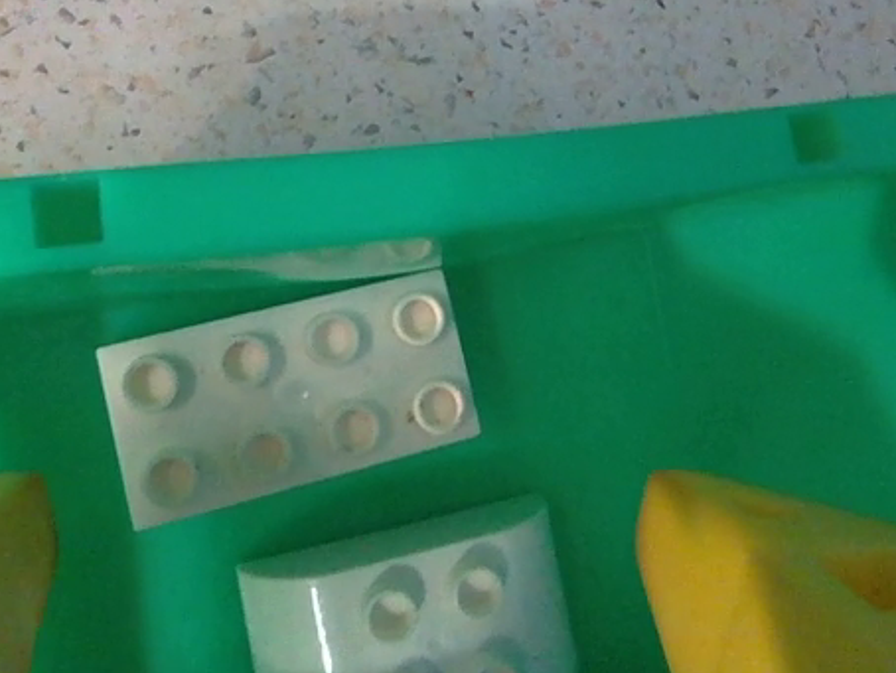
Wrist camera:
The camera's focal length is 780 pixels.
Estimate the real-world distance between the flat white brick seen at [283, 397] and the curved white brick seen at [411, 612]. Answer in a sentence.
The flat white brick seen at [283, 397] and the curved white brick seen at [411, 612] sit about 0.043 meters from each other.

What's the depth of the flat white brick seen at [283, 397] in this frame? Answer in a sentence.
The distance from the camera to the flat white brick seen at [283, 397] comes out to 0.135 meters.

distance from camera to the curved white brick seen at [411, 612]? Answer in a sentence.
The camera sees the curved white brick seen at [411, 612] at a depth of 0.133 meters.

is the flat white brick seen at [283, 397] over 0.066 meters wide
Nope.

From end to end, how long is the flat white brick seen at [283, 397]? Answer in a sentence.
The estimated length of the flat white brick seen at [283, 397] is 0.063 meters.

